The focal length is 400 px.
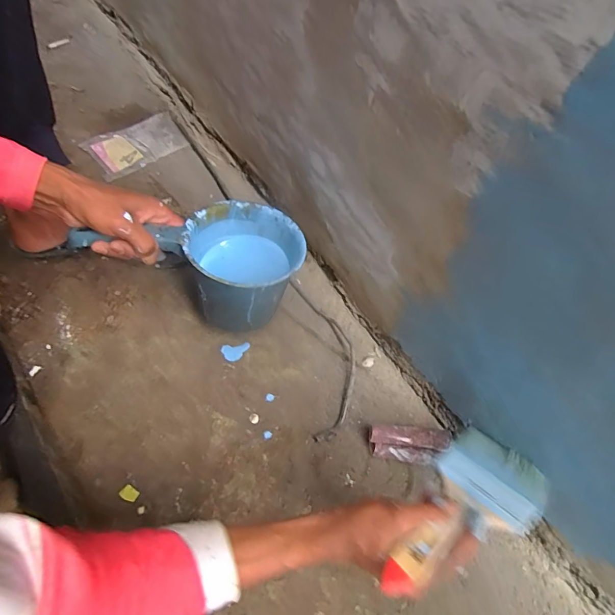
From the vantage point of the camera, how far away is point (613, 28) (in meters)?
0.197

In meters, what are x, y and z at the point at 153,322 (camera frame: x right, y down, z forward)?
(-0.219, 0.021, 0.571)

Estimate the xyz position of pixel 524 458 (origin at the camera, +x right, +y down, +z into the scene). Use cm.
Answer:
(22.8, 15.9, 42.3)

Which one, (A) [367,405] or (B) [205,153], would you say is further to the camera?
(B) [205,153]

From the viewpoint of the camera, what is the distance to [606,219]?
0.241m

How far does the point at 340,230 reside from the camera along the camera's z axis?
521 mm

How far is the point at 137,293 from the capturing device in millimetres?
590

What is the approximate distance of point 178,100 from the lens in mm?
786

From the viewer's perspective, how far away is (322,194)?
0.515 m

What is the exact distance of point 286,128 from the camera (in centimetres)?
50.3

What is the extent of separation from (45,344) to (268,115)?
424 millimetres

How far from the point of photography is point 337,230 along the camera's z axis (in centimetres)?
52.5

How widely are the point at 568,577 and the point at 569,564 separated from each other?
0.078 feet

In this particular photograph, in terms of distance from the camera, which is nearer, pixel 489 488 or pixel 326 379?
pixel 489 488

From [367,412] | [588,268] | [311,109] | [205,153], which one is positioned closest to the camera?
[588,268]

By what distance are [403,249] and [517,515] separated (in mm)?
277

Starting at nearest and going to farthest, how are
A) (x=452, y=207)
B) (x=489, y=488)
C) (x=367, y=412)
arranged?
1. (x=452, y=207)
2. (x=489, y=488)
3. (x=367, y=412)

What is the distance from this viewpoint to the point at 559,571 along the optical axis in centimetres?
45.6

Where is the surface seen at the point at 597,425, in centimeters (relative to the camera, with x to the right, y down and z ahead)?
(23.0, 9.3, 31.8)

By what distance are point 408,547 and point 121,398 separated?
1.241 ft

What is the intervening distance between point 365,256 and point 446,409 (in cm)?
22.1

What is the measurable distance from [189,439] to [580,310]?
0.439 meters

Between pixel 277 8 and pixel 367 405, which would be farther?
pixel 367 405
